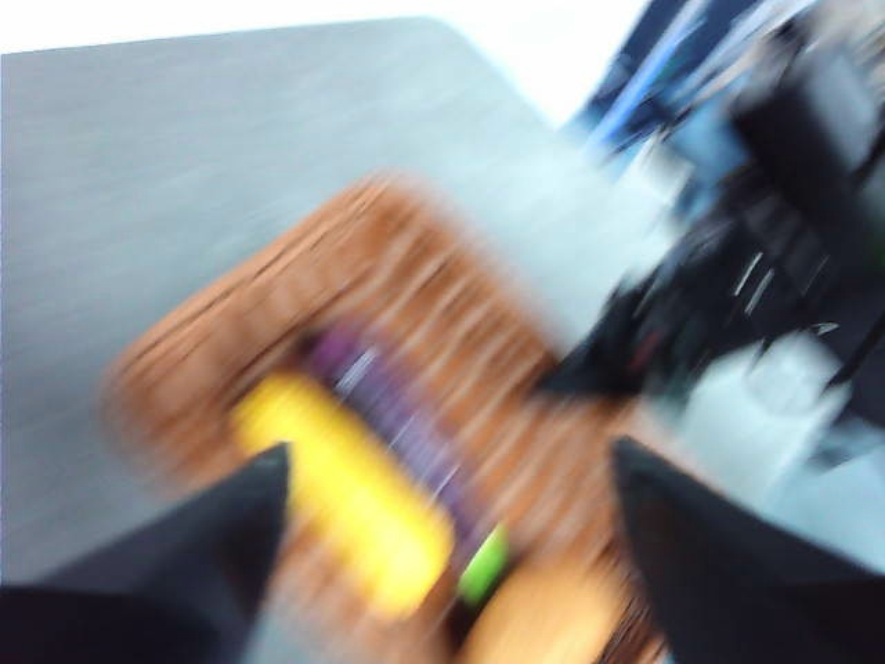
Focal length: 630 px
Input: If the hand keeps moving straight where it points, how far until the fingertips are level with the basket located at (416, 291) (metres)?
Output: Around 0.367 metres.
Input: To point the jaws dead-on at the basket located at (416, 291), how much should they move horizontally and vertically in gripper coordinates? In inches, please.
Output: Left: 1.1 inches; down: 2.9 inches.
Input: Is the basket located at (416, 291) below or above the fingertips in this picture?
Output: Above.
